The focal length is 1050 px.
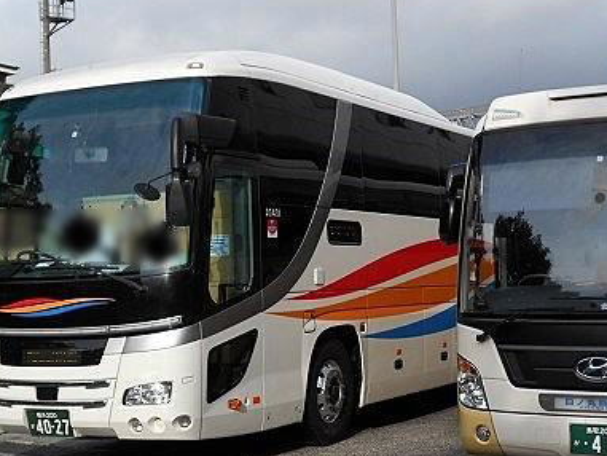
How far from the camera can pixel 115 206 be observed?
27.8 feet

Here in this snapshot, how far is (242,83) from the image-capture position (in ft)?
29.6

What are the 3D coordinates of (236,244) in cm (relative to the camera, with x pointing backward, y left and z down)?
(-878, 56, 14)

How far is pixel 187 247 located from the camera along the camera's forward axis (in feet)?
27.3

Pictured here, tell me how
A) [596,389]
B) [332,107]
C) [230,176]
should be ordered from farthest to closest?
[332,107]
[230,176]
[596,389]

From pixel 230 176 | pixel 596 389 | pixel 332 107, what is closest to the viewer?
pixel 596 389

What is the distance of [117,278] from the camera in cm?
832

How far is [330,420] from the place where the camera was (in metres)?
10.1

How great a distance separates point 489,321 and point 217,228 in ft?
7.65

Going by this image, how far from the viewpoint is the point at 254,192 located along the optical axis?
8999mm

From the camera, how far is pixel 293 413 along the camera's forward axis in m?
9.42

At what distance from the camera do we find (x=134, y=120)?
28.5 feet

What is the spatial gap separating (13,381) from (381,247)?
4045 millimetres

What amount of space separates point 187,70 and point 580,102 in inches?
126

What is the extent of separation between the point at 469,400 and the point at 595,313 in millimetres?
1221

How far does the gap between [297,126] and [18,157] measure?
97.0 inches

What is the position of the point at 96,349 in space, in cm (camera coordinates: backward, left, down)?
(-837, 163, 96)

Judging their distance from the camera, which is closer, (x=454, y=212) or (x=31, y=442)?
(x=454, y=212)

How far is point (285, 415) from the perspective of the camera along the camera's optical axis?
30.5 feet

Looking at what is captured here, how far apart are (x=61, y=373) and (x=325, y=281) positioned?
105 inches

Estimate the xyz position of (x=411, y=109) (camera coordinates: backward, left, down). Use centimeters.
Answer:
(-1216, -126, -138)

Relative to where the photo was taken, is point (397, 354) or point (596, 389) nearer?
point (596, 389)

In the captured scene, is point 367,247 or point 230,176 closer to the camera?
point 230,176
